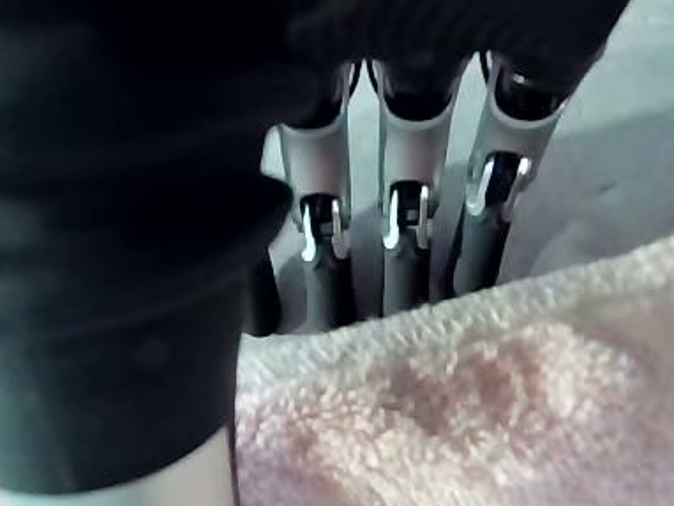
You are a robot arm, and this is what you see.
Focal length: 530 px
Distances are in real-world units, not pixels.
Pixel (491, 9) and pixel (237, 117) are 3.2 centimetres apart.
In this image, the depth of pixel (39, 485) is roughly 5.7 centimetres.
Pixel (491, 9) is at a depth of 6.5 centimetres.
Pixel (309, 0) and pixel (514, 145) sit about 7.2 centimetres from each other.
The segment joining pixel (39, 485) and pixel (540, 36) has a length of 8.0 centimetres.
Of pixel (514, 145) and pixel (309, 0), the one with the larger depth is pixel (514, 145).
